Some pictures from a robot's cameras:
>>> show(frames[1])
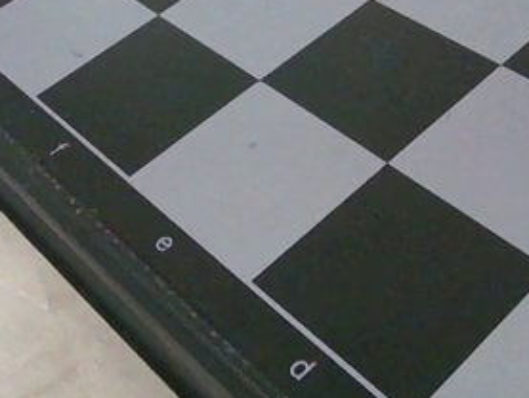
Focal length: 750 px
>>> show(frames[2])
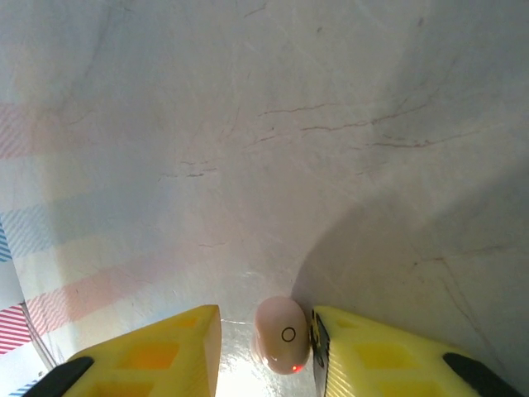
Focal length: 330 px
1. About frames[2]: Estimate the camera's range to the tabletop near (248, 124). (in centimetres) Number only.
9.3
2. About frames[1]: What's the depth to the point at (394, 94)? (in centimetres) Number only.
17.4
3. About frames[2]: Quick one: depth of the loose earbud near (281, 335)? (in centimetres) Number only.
8.8
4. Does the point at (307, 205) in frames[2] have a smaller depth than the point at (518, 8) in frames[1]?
Yes.
